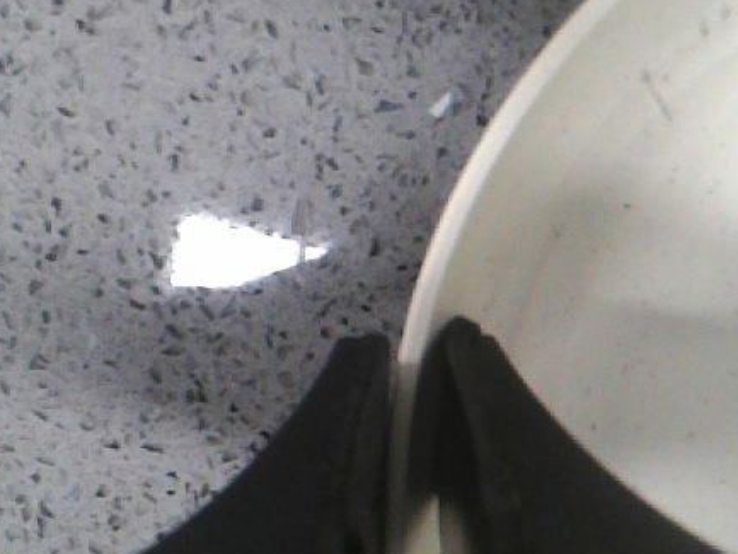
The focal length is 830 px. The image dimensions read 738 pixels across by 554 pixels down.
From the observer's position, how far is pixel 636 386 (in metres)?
0.140

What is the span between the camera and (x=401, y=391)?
120mm

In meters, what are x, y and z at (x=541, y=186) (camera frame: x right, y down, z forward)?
(0.026, -0.014, 0.126)

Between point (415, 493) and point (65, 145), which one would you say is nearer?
point (415, 493)

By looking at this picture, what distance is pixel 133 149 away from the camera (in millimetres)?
140

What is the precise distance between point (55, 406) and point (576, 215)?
9.4cm

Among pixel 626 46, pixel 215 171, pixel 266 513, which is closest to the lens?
pixel 266 513

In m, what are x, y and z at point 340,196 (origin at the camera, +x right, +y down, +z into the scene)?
(-0.005, -0.013, 0.138)

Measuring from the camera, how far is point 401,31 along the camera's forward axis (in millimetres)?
131

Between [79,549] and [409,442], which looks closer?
[409,442]

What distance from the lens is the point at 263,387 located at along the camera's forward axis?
0.478 ft

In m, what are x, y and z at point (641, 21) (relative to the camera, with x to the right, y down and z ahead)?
(0.039, -0.036, 0.115)

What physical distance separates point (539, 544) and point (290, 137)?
0.084 m

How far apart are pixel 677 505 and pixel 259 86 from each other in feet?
0.325

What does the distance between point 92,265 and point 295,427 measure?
0.066 metres

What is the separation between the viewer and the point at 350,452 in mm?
89

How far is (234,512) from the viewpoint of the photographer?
0.077 m

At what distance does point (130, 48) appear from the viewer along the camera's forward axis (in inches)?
5.40

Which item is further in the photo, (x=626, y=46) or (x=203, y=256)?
(x=203, y=256)

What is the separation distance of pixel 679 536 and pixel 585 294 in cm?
6.9

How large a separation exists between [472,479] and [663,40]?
2.78 inches

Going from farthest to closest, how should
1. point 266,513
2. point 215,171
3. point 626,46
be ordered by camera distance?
point 215,171, point 626,46, point 266,513

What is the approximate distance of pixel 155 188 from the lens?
141 millimetres
